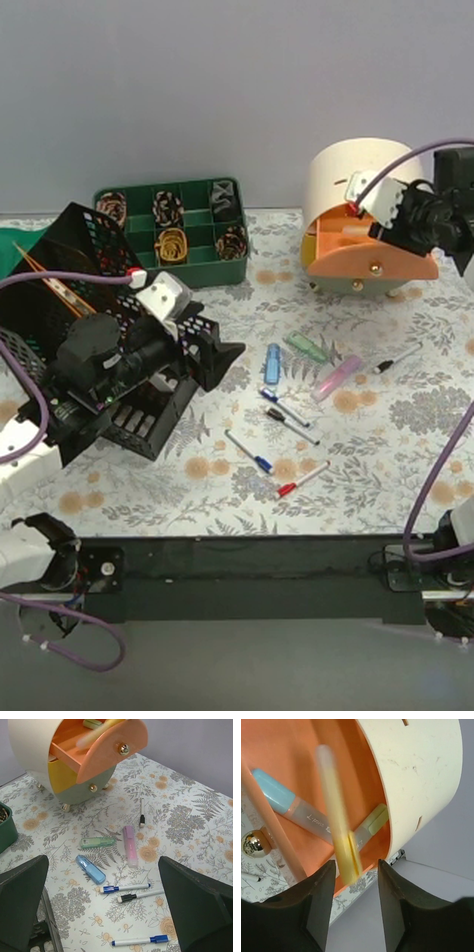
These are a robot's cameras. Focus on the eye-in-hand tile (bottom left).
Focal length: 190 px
Operator: Does the end effector need a leftward or rightward shift to align with the green highlighter at <97, 842>?
Robot: left
Operator: Give me the range from the camera to the green highlighter at <97, 842>. Round it. Write numbers in words.
Robot: forty-seven centimetres
Operator: Would the gripper still be short of the black pen at <141, 813> after advancing 40 centimetres in the direction it points? (Y/N)
Robot: N
Operator: left/right distance from the fingertips to the black pen at <141, 813>
Round it. Write numbers in words.
Robot: ten centimetres right
